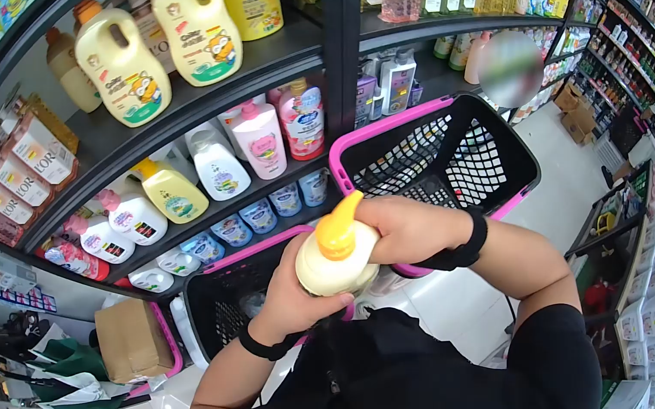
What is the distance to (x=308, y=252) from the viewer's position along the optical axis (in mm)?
265

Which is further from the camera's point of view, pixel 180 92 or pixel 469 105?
pixel 469 105

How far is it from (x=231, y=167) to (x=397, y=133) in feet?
1.523

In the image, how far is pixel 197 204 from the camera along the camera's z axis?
618mm

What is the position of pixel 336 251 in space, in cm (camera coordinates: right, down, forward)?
(0.8, 4.2, 23.2)

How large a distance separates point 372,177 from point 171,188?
60.2 centimetres

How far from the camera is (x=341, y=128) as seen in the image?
2.110 feet

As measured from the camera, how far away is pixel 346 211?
0.749 ft

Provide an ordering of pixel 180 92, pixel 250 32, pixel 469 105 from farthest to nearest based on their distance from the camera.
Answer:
pixel 469 105
pixel 250 32
pixel 180 92

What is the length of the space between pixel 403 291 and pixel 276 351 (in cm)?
109.2

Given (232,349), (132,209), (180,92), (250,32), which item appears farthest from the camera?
(132,209)

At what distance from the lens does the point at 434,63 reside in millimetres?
940

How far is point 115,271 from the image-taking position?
0.598m

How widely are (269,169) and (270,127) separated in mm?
129

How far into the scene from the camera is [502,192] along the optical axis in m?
0.764

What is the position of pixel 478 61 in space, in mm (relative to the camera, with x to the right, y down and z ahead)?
(542, -509, 731)

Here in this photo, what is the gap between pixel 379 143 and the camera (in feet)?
2.403

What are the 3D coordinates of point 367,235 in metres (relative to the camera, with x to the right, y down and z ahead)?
(0.041, 0.032, 0.269)

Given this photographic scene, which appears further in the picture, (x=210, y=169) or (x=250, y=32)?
(x=210, y=169)

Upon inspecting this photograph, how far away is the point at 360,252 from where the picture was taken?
0.861ft

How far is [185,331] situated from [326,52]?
105.7cm

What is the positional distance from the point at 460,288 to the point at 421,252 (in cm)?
133.5
